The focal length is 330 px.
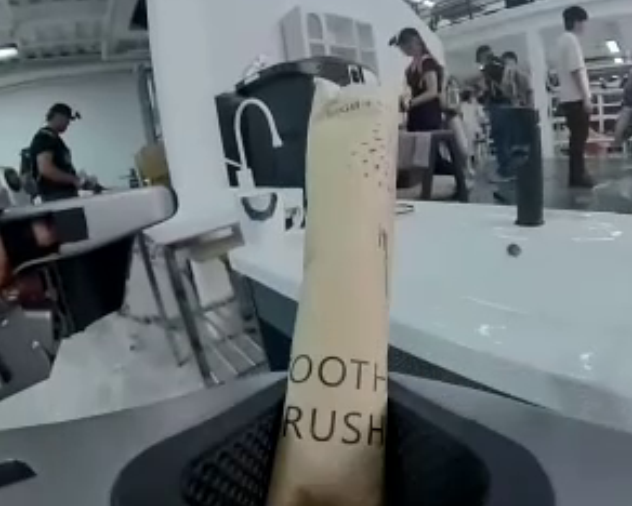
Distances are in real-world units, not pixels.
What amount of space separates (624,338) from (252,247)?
18.63 inches

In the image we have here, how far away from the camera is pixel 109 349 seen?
1765mm

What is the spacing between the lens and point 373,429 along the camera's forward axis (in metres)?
0.09

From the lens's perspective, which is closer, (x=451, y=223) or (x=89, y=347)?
(x=451, y=223)

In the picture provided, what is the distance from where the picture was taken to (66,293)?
216 millimetres

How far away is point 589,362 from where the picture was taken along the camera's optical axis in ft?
0.54

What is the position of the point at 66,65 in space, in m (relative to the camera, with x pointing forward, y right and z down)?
(3.179, -3.216, -2.243)

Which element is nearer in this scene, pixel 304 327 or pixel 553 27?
pixel 304 327

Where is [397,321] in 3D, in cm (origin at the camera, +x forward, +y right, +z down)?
(26.7, 6.7, 5.8)

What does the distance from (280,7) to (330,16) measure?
45.0 centimetres

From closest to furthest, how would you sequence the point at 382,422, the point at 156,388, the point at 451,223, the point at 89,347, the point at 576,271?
1. the point at 382,422
2. the point at 576,271
3. the point at 451,223
4. the point at 156,388
5. the point at 89,347

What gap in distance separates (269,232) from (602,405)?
44.7 cm

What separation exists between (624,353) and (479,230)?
12.94 inches

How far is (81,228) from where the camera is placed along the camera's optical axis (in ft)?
0.58

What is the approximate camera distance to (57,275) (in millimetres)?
208

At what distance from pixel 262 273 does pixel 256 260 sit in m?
0.03

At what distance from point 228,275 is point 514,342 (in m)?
1.63

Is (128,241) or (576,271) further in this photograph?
(576,271)

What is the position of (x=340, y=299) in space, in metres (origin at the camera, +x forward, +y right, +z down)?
(0.097, 0.007, 0.014)

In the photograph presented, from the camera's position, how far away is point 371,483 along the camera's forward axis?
8.5 centimetres

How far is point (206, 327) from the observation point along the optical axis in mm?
1819

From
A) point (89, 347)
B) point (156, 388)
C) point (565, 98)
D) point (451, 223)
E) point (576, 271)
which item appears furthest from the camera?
point (565, 98)

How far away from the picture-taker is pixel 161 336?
1.83m
